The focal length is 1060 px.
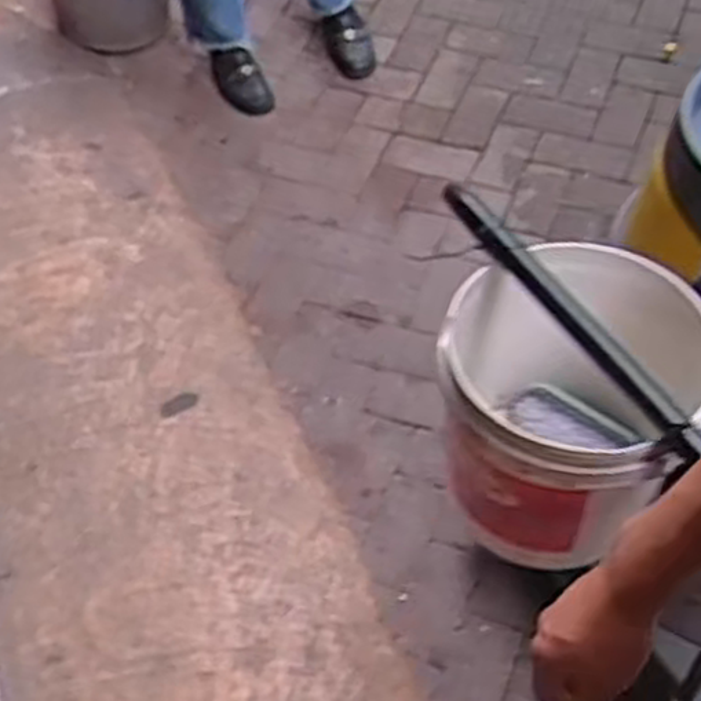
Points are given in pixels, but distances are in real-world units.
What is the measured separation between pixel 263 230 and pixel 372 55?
653 millimetres

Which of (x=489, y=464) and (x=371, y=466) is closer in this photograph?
(x=489, y=464)

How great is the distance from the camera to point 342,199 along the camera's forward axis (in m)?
2.35

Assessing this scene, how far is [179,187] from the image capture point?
2.35 metres

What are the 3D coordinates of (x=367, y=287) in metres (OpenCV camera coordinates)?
(0.035, -0.129, 2.185)

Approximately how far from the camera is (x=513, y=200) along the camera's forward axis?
237.3cm

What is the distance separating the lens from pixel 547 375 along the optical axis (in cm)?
104.9

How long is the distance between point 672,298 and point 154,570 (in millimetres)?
1000

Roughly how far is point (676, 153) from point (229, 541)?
3.278ft

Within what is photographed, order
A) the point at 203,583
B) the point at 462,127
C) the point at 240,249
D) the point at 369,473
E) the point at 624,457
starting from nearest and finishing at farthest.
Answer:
the point at 624,457, the point at 203,583, the point at 369,473, the point at 240,249, the point at 462,127

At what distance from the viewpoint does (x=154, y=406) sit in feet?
6.22

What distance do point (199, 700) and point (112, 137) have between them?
1.34 m

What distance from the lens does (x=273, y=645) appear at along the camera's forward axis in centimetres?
161.8

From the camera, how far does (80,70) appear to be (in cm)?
256.9

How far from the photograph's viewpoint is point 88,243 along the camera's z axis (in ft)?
7.11

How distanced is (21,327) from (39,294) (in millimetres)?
81

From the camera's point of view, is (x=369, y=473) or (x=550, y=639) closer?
(x=550, y=639)

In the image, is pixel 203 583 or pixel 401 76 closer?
pixel 203 583

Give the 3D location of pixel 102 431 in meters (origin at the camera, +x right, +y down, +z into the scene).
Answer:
(-0.430, 0.143, 1.857)

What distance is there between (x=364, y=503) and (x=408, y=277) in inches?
21.31

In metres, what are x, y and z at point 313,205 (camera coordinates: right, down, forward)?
(-0.080, -0.313, 2.341)

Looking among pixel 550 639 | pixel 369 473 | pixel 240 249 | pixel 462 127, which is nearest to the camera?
pixel 550 639

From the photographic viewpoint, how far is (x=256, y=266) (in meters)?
2.22
